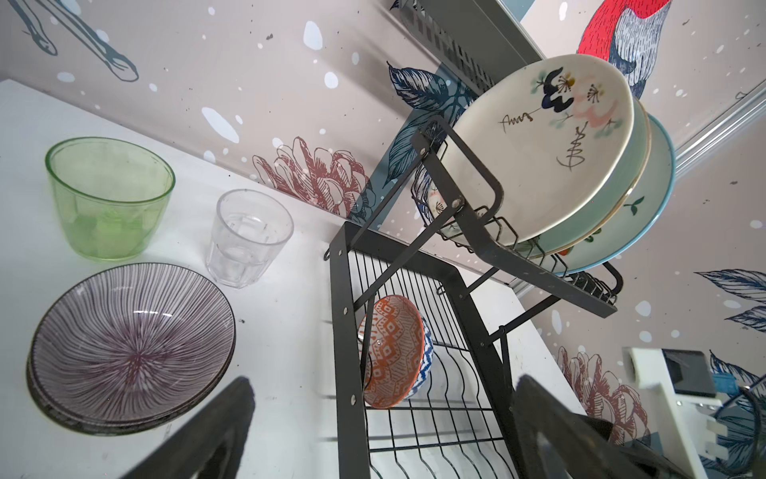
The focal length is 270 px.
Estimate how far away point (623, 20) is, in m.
0.475
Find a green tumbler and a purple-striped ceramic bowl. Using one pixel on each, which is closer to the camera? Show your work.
Green tumbler: pixel (113, 182), depth ≈ 27.8 cm
Purple-striped ceramic bowl: pixel (131, 351), depth ≈ 22.0 cm
Compare the depths: 22.0 < 27.8
Closer to the camera: purple-striped ceramic bowl
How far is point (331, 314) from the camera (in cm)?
39.1
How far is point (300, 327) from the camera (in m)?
0.350
